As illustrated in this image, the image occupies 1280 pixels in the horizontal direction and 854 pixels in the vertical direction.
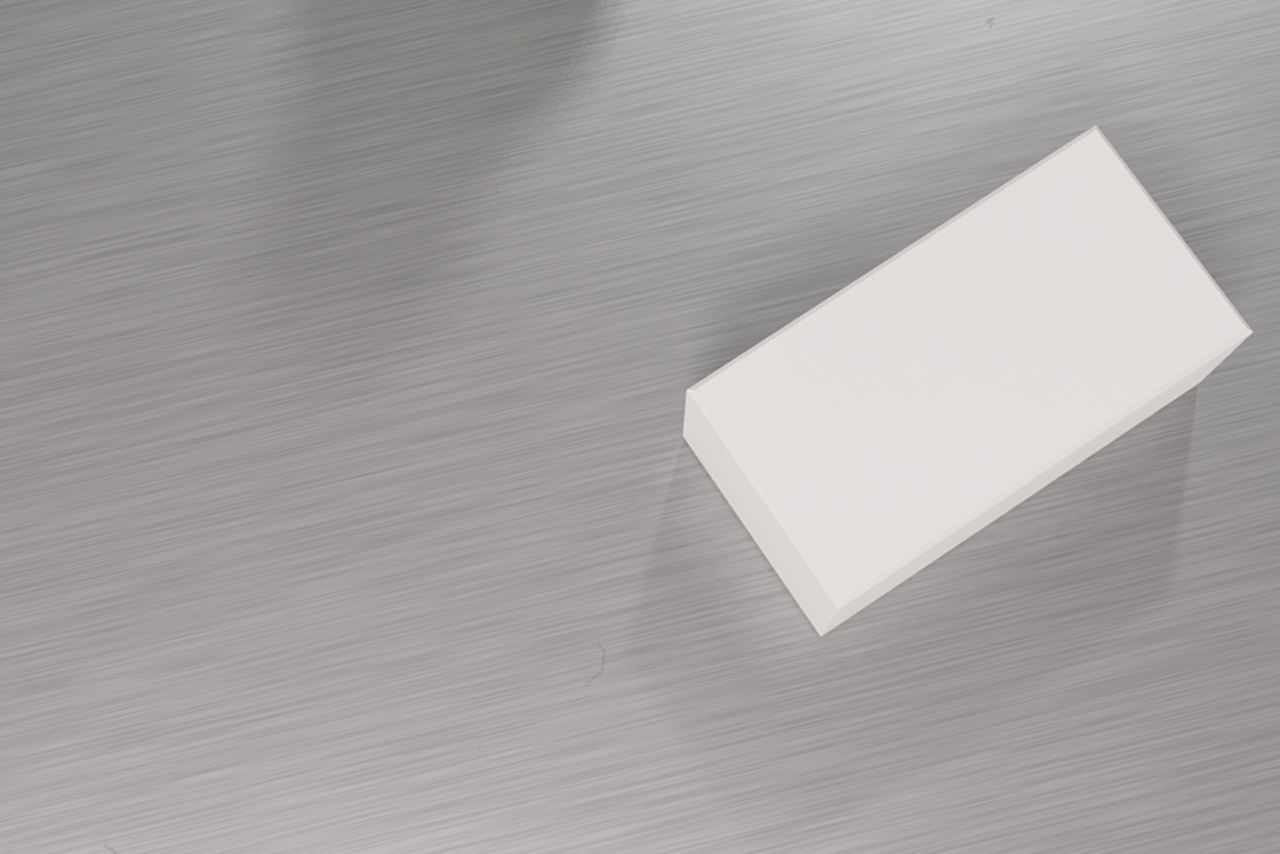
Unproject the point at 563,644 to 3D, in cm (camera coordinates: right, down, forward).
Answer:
(-1.2, 3.4, 32.9)

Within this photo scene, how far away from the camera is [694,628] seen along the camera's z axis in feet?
1.081

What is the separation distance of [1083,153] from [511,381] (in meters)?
0.097

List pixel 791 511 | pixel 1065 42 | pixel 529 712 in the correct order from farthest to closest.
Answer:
1. pixel 1065 42
2. pixel 529 712
3. pixel 791 511

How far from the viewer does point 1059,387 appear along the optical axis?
12.01 inches

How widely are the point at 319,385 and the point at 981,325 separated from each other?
0.352ft

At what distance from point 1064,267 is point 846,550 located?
0.177 ft

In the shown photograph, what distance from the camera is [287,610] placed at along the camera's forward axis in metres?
0.330

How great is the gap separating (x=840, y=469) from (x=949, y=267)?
35mm

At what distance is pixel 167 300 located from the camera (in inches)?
13.45

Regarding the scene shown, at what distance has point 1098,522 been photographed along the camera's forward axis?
13.11 inches

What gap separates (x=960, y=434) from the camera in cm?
30.4

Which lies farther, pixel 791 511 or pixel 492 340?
pixel 492 340

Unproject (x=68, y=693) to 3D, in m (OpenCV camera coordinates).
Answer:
(-0.090, 0.042, 0.327)

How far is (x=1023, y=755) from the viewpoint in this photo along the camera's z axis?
32.5 cm

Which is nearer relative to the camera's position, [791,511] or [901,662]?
[791,511]

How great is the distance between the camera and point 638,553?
33.2 cm

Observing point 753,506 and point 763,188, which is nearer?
point 753,506

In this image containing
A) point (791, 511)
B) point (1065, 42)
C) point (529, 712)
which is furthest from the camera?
point (1065, 42)

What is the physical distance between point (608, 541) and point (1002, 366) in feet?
0.228

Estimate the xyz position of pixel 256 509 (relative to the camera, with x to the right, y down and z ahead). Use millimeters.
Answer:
(-61, 13, 334)

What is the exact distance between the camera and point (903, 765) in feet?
1.065
